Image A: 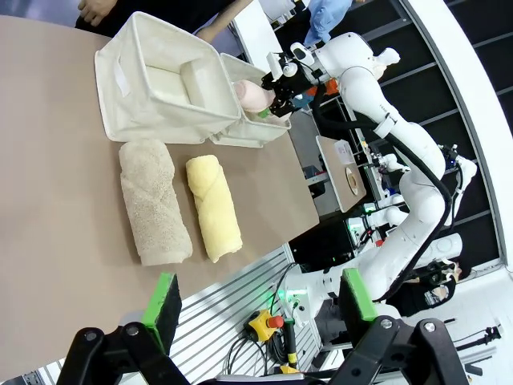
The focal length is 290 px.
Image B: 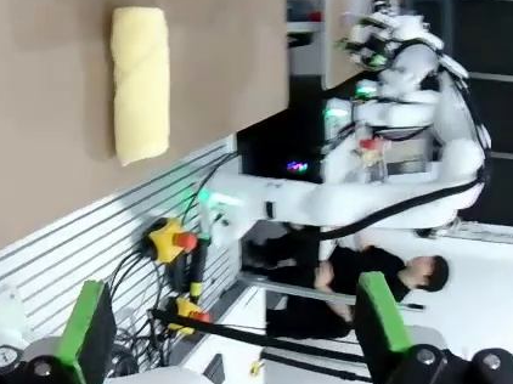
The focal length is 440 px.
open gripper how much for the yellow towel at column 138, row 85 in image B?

approx. 7.9 centimeters

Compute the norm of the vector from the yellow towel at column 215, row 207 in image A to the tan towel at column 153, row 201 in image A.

approx. 17.0 centimeters

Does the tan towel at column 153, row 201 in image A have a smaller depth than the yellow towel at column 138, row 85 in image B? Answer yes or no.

yes

